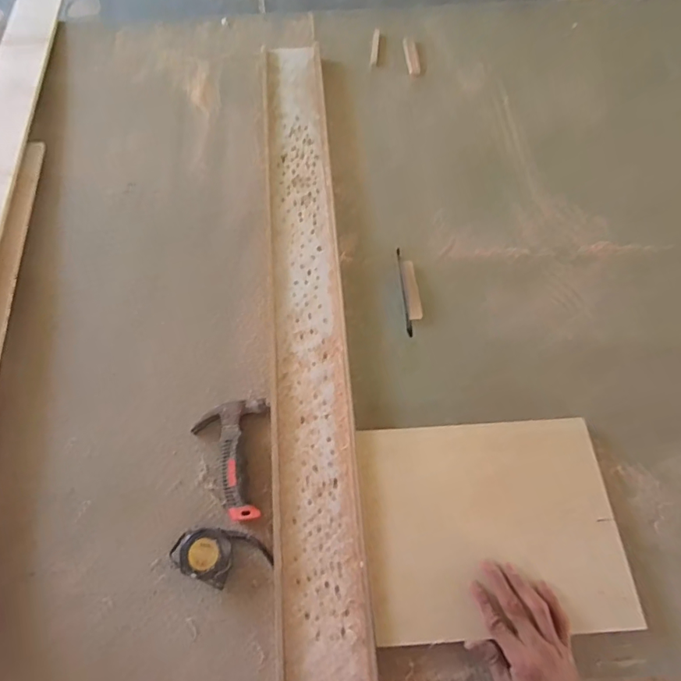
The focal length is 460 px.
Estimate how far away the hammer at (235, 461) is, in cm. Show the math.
Opposite edges: (241, 400), (231, 521)
True size across the line of sight ≈ 16.6 cm
Apparent size = sqrt((241 - 231)^2 + (521 - 400)^2) = 121 px
Distance = focal length * true size / apparent size = 460 * 16.6 / 121 = 63.1 cm
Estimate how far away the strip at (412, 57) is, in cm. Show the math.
Opposite edges: (408, 37), (415, 76)
True size across the line of sight ≈ 8.2 cm
Apparent size = sqrt((415 - 408)^2 + (76 - 37)^2) = 40 px
Distance = focal length * true size / apparent size = 460 * 8.2 / 40 = 94.3 cm
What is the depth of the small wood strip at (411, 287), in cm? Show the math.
Opposite edges: (406, 259), (417, 322)
True size across the line of sight ≈ 10.1 cm
Apparent size = sqrt((417 - 406)^2 + (322 - 259)^2) = 64 px
Distance = focal length * true size / apparent size = 460 * 10.1 / 64 = 72.6 cm
